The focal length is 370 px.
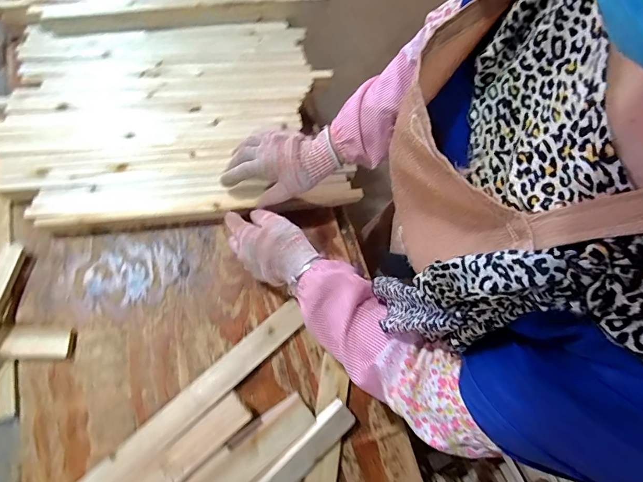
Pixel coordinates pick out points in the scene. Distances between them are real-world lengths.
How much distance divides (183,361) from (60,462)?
189 mm

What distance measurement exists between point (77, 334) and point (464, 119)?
547 millimetres

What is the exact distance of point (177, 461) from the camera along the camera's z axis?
0.437 m

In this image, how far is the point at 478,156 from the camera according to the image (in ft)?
0.883

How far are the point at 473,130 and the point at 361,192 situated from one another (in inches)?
13.21

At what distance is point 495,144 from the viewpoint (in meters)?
0.256

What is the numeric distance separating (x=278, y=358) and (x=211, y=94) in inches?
17.67

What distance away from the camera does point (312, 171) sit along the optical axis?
1.738 feet

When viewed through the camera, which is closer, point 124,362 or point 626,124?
point 626,124

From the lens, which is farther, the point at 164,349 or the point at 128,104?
the point at 128,104

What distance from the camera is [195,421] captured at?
0.472 metres

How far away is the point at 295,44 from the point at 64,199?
479 millimetres

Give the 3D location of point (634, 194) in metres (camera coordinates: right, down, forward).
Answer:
(0.131, -0.019, 0.172)

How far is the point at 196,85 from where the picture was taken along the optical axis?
0.629 m

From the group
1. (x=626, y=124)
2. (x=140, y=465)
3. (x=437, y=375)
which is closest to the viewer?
(x=626, y=124)

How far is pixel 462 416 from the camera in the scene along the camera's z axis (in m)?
0.301

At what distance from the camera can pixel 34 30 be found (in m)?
0.615

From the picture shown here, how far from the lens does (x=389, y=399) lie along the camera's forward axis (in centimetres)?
34.7

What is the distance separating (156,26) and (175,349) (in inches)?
22.26

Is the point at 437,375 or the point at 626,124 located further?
the point at 437,375

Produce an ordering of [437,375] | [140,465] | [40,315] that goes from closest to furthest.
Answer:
[437,375]
[140,465]
[40,315]

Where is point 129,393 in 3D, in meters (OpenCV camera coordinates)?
(-0.265, 0.210, 0.491)

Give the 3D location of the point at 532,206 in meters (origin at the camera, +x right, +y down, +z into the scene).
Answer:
(0.114, -0.019, 0.218)
